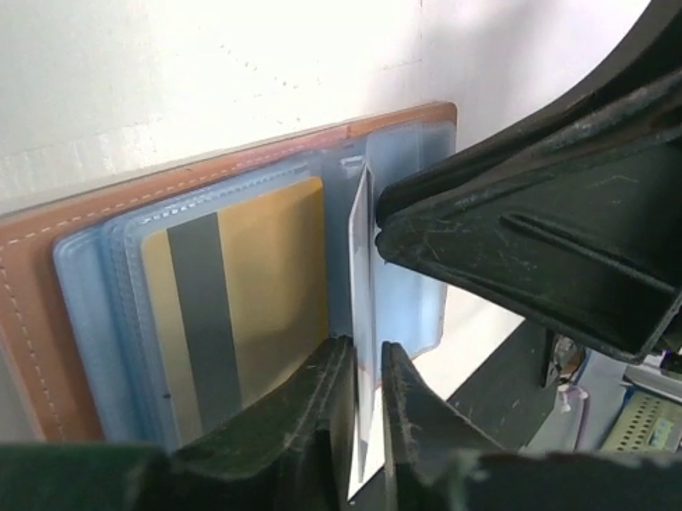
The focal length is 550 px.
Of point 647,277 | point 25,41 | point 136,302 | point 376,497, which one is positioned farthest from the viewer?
point 376,497

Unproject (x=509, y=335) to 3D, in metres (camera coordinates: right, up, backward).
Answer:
(0.102, -0.048, -0.324)

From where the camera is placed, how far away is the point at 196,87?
12.7 centimetres

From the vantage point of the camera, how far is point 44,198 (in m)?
0.110

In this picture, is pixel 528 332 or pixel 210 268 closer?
pixel 210 268

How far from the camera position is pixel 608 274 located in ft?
0.496

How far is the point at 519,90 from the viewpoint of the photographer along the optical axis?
0.243 metres

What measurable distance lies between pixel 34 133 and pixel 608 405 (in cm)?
74.0

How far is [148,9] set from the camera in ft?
0.378

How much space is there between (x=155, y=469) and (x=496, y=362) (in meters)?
0.302

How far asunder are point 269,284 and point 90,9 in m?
0.075

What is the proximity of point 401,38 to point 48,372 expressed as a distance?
135 mm

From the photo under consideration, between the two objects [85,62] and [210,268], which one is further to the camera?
[210,268]

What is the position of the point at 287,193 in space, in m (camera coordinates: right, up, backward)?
(-0.014, 0.016, -0.147)

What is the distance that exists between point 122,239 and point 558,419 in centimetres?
44.9

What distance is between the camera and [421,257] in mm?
160

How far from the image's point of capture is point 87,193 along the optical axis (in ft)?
0.379

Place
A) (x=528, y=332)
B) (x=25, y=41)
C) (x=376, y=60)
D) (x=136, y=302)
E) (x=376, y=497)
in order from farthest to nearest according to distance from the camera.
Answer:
(x=528, y=332), (x=376, y=497), (x=376, y=60), (x=136, y=302), (x=25, y=41)

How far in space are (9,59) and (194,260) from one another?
52 millimetres

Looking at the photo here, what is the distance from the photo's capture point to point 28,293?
0.362 ft

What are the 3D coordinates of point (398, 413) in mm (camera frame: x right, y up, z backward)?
(10, -26, -89)

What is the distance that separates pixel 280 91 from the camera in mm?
145

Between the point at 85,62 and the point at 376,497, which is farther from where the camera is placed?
the point at 376,497
